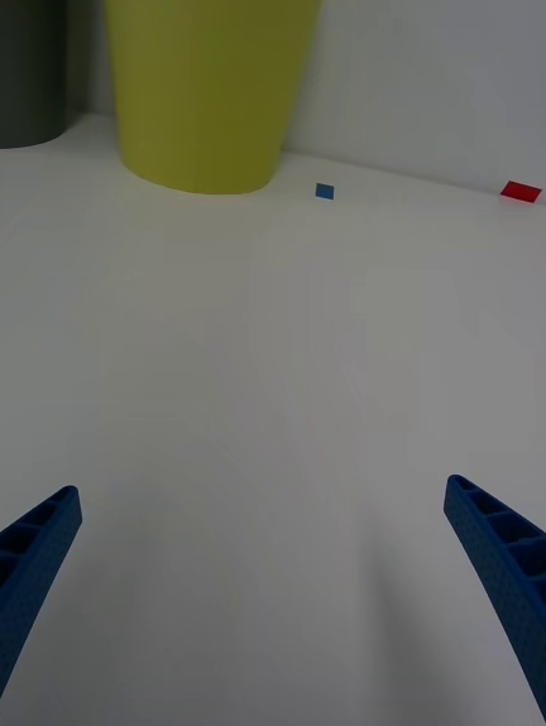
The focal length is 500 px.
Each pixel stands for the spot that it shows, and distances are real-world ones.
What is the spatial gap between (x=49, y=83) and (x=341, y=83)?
0.305 meters

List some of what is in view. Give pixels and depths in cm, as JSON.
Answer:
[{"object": "gray bin", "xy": [13, 49], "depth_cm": 40.6}, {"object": "light green bin", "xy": [209, 62], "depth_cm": 37.8}]

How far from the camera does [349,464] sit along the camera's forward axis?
9.64 inches

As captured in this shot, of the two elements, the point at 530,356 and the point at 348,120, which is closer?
the point at 530,356

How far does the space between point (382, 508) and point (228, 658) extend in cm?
9.5

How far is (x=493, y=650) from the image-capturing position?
0.621 ft

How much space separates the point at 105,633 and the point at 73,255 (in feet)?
0.826

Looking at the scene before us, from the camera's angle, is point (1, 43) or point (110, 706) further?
point (1, 43)

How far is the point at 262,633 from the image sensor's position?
7.01 inches

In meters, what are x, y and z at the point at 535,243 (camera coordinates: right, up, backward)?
(0.272, 0.125, -0.516)

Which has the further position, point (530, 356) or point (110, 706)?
point (530, 356)

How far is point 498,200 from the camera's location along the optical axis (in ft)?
1.969

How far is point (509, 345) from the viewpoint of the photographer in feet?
1.166

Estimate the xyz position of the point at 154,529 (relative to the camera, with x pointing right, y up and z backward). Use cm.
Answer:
(-4.8, -6.7, -20.0)

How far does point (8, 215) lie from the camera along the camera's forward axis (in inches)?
14.29

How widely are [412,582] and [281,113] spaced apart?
0.401 m

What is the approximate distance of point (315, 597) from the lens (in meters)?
0.192

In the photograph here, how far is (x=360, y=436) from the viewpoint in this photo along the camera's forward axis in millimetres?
260
